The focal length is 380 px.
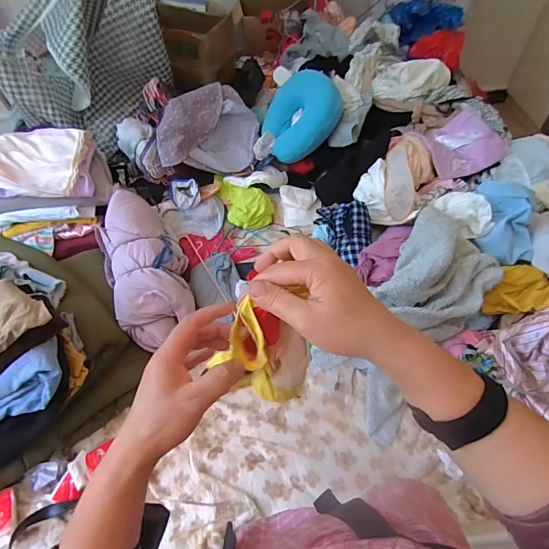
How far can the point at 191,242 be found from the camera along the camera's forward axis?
108.1 centimetres

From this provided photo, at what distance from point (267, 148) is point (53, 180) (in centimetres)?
62.7

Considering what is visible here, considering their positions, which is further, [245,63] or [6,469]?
[245,63]

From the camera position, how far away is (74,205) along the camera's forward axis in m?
1.047

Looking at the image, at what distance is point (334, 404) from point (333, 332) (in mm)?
615

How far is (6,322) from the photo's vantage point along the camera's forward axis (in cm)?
63.6

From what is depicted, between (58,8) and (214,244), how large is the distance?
0.756 metres

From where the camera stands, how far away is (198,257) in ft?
3.453

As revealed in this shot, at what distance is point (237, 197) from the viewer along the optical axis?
3.791 ft

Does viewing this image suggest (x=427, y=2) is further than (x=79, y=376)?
Yes

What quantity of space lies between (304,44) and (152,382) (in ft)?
4.744

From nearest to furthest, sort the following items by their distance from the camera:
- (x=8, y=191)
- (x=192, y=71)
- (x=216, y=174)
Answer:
(x=8, y=191) → (x=216, y=174) → (x=192, y=71)

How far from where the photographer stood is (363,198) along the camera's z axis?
103.4cm

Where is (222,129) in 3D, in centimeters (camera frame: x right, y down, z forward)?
(-17.1, -48.0, 125.2)

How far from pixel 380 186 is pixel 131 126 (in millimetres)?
798

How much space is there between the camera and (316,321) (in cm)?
29.6

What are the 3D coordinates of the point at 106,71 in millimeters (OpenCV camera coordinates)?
(-509, -613, 1143)

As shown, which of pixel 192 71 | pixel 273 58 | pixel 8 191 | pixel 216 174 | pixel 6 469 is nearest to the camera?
pixel 6 469

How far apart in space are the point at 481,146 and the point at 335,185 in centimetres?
43.1

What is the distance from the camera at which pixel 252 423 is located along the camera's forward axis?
832mm

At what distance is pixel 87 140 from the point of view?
1.073 meters

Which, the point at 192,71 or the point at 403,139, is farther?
the point at 192,71

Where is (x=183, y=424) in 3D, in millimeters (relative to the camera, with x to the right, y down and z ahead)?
(-76, 124, 313)
